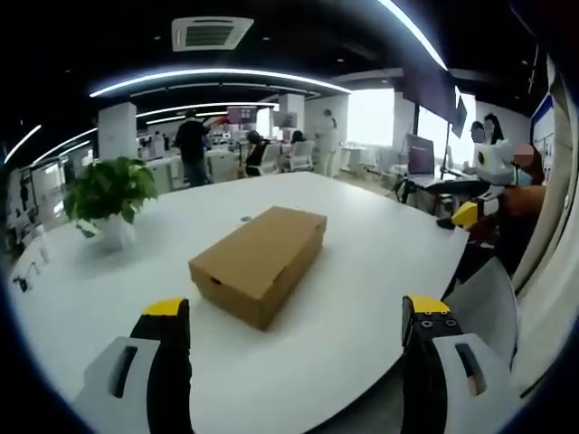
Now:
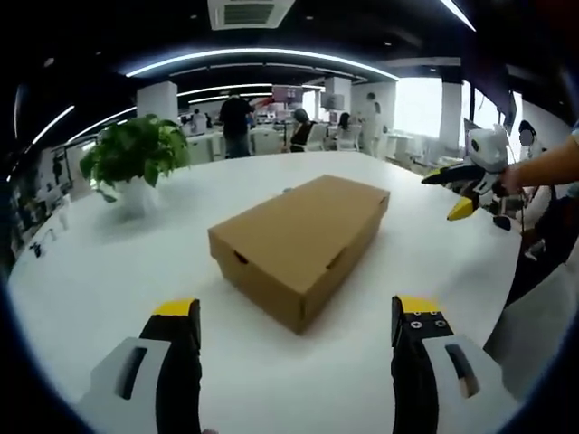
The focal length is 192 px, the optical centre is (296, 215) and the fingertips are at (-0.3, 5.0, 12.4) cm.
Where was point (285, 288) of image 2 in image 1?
[248, 298]
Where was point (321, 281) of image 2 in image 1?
[271, 291]
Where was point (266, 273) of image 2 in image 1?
[234, 289]
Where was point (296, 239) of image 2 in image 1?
[252, 263]
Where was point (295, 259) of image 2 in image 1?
[252, 277]
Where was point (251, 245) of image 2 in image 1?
[222, 270]
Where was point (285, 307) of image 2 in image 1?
[250, 312]
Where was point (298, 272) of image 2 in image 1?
[256, 286]
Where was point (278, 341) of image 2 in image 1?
[247, 338]
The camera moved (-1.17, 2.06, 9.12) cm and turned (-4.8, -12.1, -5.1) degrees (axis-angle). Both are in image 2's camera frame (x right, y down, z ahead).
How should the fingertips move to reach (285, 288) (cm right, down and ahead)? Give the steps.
In image 1: (248, 298)
Lens distortion: too large to triangulate
Estimated depth: about 16.1 cm
Right of the camera: about -1.0 cm
Down from the camera: about 6.5 cm
Offset = (right, down, depth) - fingertips = (-1.0, 6.5, 16.1) - (-0.3, 5.0, 12.4) = (-0.7, 1.5, 3.7) cm
Between the fingers? no
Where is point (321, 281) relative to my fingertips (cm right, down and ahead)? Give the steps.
In image 1: (271, 291)
Lens distortion: too large to triangulate
Estimated depth: about 17.3 cm
Right of the camera: about 2.4 cm
Down from the camera: about 6.2 cm
Offset = (right, down, depth) - fingertips = (2.4, 6.2, 17.3) - (-0.3, 5.0, 12.4) = (2.7, 1.2, 4.9) cm
Between the fingers? no
